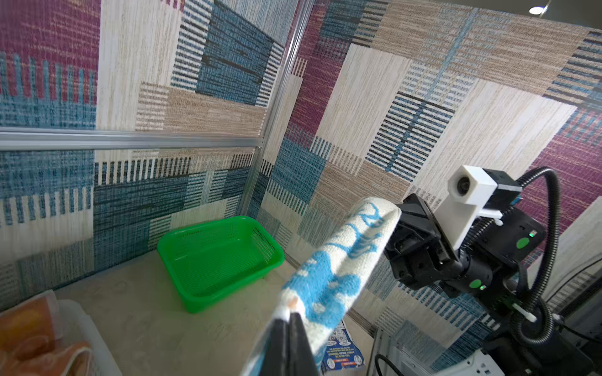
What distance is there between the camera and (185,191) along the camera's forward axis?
73.7 cm

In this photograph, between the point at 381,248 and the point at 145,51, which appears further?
the point at 145,51

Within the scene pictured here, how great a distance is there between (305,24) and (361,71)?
0.272 metres

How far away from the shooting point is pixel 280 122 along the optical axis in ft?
2.877

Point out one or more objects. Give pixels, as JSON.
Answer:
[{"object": "blue bunny towel", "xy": [328, 283]}]

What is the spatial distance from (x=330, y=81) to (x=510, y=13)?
447 millimetres

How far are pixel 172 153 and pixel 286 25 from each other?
0.551 meters

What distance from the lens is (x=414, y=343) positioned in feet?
2.387

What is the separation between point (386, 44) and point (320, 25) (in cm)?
24.0

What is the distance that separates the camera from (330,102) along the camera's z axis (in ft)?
2.455

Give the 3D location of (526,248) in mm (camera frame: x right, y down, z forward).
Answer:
(286, 76, 254)

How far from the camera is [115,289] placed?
0.565m

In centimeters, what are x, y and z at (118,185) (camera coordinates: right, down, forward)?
(-44.5, 0.9, 55.0)

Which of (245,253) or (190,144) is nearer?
(190,144)

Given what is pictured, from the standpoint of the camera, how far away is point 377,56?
64.7 centimetres

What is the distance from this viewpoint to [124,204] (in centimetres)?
58.7

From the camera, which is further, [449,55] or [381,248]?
[449,55]

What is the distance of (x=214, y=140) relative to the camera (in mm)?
697
